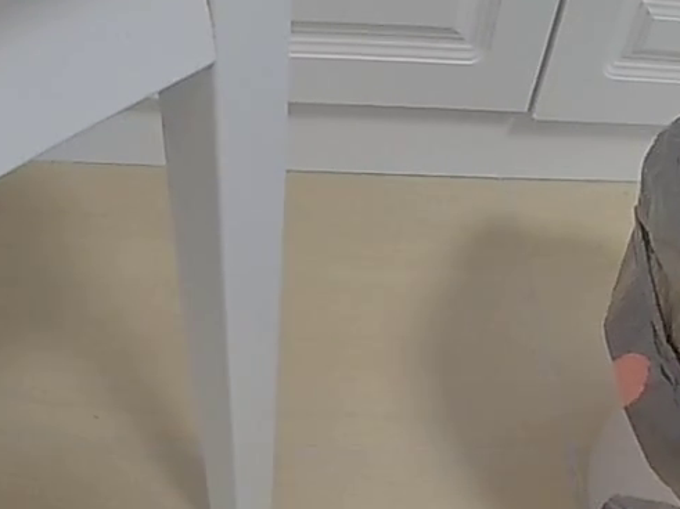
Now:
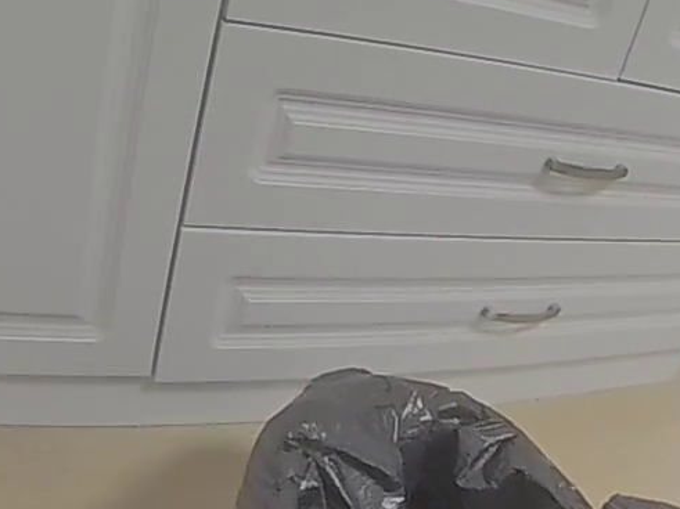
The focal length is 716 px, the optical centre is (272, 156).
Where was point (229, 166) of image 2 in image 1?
out of view
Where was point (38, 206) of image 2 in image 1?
out of view
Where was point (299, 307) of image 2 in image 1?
out of view
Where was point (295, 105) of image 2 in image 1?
out of view
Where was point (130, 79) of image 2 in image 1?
out of view
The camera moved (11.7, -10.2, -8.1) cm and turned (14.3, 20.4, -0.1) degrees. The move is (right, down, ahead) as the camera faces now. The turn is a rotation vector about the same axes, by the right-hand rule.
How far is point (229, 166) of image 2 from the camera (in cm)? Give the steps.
Match in image 1: out of view, so can't triangulate
Depth by eye ~ 58.7 cm
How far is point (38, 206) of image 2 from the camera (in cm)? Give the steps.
Match in image 1: out of view, so can't triangulate
Depth by eye ~ 55.8 cm
